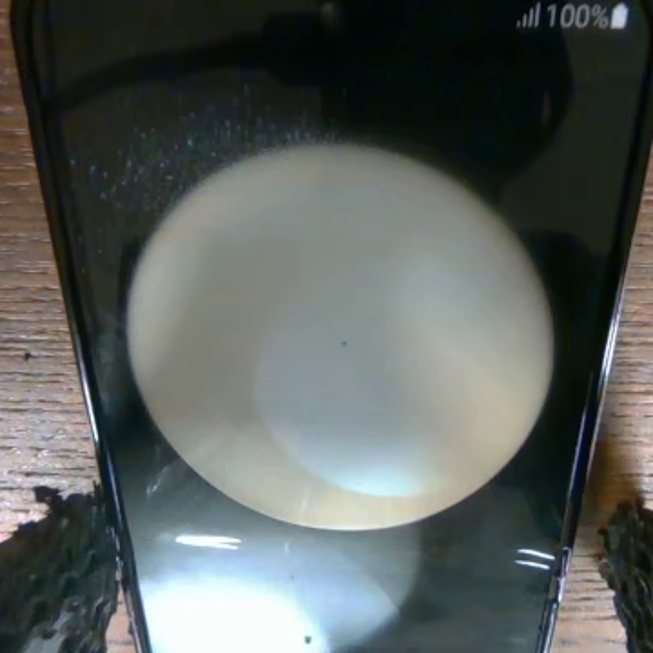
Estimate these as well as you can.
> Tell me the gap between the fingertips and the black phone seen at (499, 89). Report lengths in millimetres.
Roughly 69 mm.
